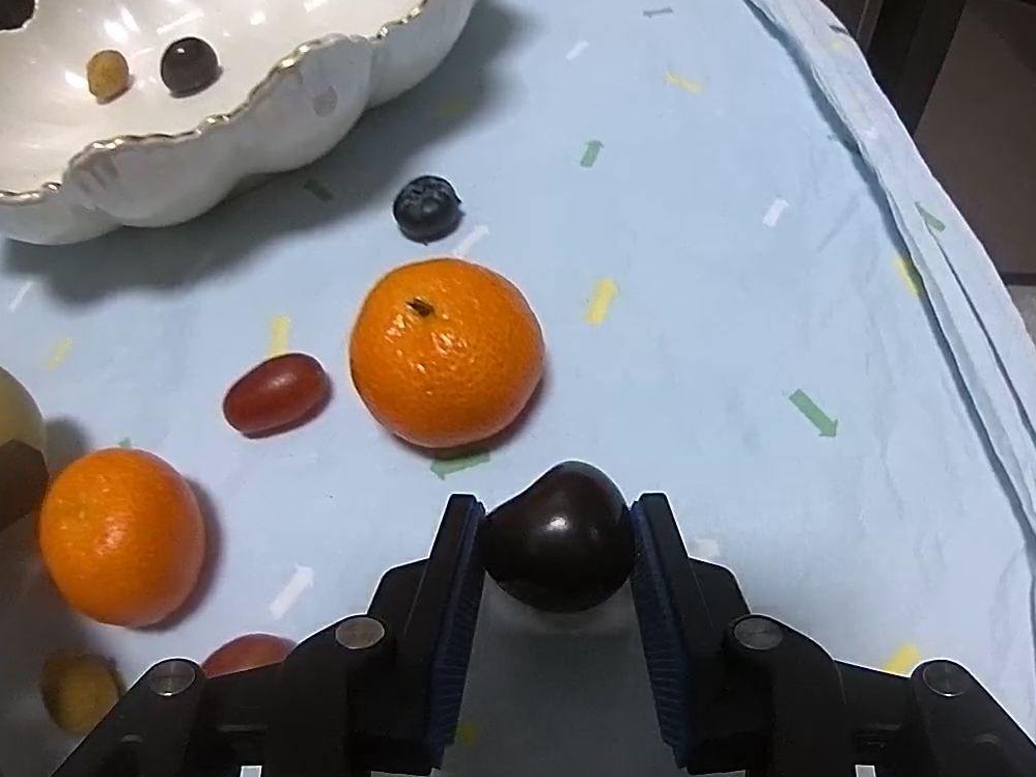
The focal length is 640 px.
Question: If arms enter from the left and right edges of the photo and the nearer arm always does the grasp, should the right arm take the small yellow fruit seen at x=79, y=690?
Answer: no

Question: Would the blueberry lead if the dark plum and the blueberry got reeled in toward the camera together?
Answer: no

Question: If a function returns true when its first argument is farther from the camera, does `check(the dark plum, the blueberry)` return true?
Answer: no

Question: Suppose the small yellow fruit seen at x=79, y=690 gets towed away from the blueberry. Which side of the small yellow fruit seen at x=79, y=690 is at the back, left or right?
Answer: right

